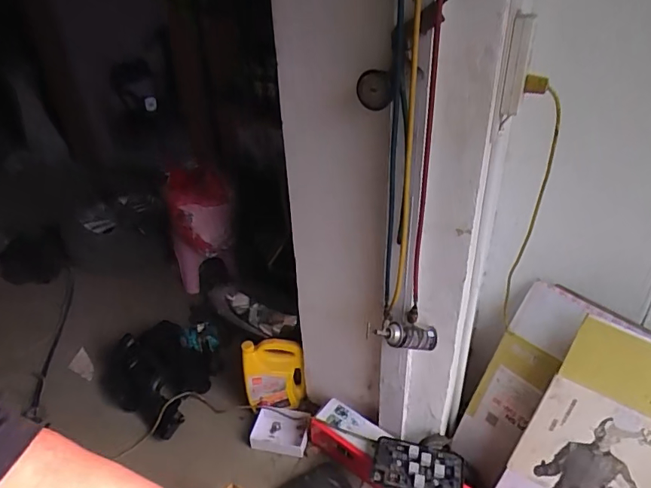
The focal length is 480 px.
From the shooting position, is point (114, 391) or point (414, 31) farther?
point (114, 391)

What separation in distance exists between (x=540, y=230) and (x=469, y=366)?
0.599m

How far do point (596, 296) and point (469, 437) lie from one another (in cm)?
54.6

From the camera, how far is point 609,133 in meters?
1.009

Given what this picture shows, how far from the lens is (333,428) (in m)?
1.479

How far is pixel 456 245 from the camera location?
3.486ft

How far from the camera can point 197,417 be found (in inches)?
64.58

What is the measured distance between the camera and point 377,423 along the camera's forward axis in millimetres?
1443

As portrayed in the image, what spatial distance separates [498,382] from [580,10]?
95.5 cm

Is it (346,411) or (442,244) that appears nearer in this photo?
(442,244)

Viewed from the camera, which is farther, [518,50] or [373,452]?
[373,452]

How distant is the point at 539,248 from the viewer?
122.0cm

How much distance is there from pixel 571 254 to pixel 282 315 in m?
1.023

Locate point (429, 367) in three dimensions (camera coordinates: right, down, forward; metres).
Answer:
(0.284, 0.340, 1.323)

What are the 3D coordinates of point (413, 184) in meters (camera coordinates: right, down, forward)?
(0.190, -0.129, 1.041)

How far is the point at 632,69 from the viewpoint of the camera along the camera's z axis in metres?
0.947

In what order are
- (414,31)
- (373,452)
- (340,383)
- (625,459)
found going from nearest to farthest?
(414,31), (625,459), (373,452), (340,383)

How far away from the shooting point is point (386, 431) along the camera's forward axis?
4.659 feet

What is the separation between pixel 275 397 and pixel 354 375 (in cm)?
28.3

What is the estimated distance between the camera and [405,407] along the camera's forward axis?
1360 mm

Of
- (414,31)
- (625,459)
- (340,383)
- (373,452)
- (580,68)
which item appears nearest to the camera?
(414,31)

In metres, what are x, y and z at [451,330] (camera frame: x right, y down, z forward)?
(0.318, 0.217, 1.215)

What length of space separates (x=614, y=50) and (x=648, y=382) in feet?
2.479
